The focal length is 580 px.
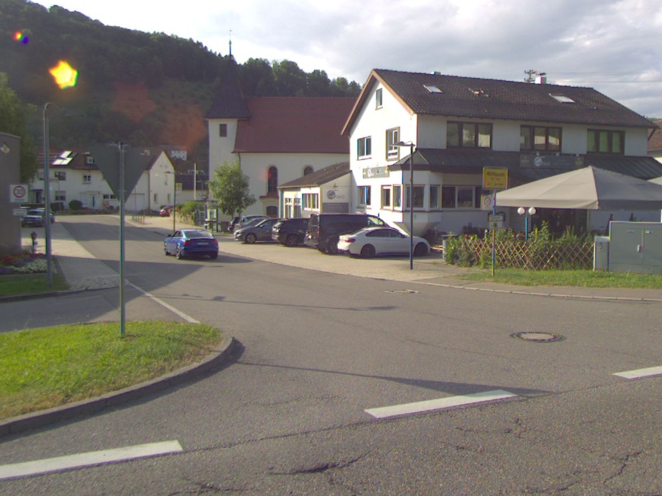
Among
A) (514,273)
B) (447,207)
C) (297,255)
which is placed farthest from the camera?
(447,207)

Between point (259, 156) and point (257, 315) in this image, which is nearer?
point (257, 315)

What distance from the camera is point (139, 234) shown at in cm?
4176

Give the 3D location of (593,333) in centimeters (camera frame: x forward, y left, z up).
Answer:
(816, -372, -116)

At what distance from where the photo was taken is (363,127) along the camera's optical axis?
3687 cm

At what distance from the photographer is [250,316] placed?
32.8ft

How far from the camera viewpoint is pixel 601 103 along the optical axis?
35776mm

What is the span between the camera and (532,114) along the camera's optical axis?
31780mm

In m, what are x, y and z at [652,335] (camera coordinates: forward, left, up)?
(7.99, -4.47, -1.17)

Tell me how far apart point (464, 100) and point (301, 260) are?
14.4m

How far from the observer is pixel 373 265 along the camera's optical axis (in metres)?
21.8

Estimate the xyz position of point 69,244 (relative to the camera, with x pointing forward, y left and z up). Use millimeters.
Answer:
(33035, 14598, 203)

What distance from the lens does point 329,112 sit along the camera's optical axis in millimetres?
65287

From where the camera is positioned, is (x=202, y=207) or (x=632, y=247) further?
(x=202, y=207)

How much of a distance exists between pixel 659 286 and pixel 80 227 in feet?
147

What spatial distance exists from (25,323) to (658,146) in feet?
151

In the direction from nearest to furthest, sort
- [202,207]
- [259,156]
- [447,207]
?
1. [447,207]
2. [202,207]
3. [259,156]

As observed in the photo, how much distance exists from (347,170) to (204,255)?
15.4 metres

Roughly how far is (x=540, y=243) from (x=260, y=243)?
17.7 m

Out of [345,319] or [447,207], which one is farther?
[447,207]

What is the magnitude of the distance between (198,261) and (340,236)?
7039mm

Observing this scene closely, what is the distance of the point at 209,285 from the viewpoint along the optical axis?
15.5 m

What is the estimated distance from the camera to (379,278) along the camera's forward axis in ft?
57.2
